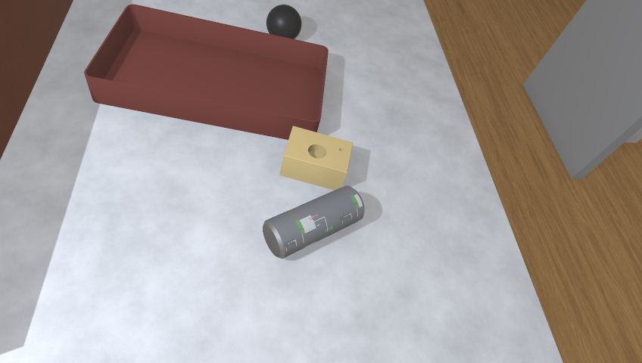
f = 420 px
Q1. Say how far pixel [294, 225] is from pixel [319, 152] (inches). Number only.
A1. 5.8

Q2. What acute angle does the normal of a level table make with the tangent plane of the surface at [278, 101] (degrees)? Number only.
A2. 90

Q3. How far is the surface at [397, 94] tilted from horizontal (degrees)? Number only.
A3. 0

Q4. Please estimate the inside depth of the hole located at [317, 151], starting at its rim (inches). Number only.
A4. 0.6

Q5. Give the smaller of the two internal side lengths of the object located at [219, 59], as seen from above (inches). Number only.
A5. 7.4

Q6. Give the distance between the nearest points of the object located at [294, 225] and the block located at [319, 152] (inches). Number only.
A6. 0.6

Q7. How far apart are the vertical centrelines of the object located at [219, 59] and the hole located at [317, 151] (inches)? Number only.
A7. 9.1

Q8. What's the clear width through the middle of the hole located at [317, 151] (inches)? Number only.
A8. 1.1

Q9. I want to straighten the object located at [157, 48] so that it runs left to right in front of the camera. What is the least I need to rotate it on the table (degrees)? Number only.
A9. 5

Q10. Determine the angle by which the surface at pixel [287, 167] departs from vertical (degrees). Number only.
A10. 0

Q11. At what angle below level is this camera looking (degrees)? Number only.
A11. 52

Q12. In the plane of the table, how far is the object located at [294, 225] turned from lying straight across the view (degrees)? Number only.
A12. 33

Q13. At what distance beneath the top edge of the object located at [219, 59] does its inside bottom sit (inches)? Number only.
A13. 1.9

